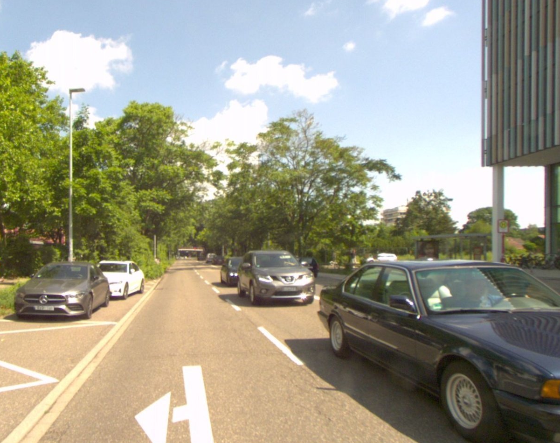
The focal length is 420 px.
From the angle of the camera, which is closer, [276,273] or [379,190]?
[276,273]

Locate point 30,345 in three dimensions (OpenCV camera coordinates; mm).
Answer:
(-4652, 2284, 6945)

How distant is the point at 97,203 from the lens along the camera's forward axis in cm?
1754

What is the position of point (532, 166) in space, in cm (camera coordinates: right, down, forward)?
(1897, -407, 3984)

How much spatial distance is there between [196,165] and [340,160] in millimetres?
14347

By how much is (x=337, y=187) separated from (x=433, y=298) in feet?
128

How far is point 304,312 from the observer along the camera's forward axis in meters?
11.3

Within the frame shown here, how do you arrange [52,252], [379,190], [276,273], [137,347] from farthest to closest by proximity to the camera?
[379,190]
[52,252]
[276,273]
[137,347]

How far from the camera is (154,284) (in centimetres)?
2477

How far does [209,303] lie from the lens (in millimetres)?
13334

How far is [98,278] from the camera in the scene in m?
12.1

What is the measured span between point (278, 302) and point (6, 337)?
8131 mm

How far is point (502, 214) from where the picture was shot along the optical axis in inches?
1494

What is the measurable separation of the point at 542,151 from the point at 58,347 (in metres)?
35.0

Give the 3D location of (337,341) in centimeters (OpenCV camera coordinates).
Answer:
(74, 169, 625)

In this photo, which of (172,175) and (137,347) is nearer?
(137,347)

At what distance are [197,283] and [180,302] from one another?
372 inches

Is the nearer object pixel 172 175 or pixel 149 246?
pixel 149 246

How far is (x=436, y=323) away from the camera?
14.3ft

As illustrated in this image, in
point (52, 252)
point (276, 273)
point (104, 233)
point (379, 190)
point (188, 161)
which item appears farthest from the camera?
point (379, 190)

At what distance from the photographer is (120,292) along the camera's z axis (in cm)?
1411

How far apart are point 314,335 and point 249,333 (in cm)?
121

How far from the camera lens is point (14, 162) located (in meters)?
20.0
